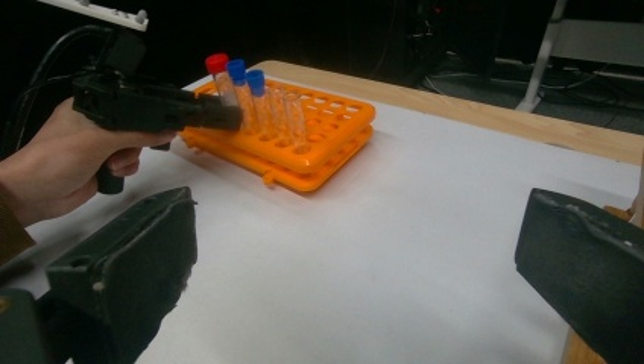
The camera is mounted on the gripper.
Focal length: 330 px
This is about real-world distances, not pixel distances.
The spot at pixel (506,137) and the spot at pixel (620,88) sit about 1.79 m from each other.
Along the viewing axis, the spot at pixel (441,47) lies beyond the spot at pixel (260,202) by 1.63 m.
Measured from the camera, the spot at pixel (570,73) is 1.74 m away.
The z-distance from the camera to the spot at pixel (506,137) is 0.37 m.
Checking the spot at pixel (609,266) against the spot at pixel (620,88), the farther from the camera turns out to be the spot at pixel (620,88).
